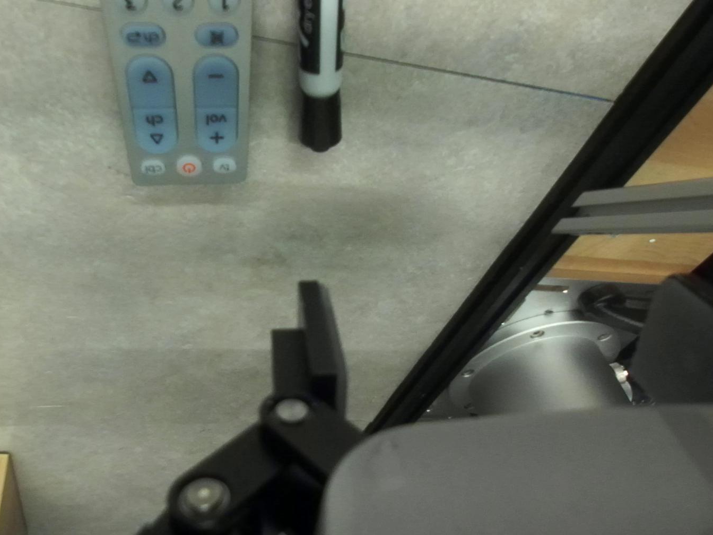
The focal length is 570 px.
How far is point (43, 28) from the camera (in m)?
0.200
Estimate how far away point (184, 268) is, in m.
0.304
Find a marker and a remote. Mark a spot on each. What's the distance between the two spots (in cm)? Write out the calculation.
Marker: pixel (321, 120), depth ≈ 22.5 cm
Remote: pixel (179, 40), depth ≈ 18.6 cm
Difference in the image plane ≈ 5.1 cm
Depth difference = 22.5 - 18.6 = 3.9 cm
Straight-line distance = √(difference in the image plane² + depth difference²) = √(5.1² + 3.9²) = 6.4 cm
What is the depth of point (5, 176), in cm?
24.6
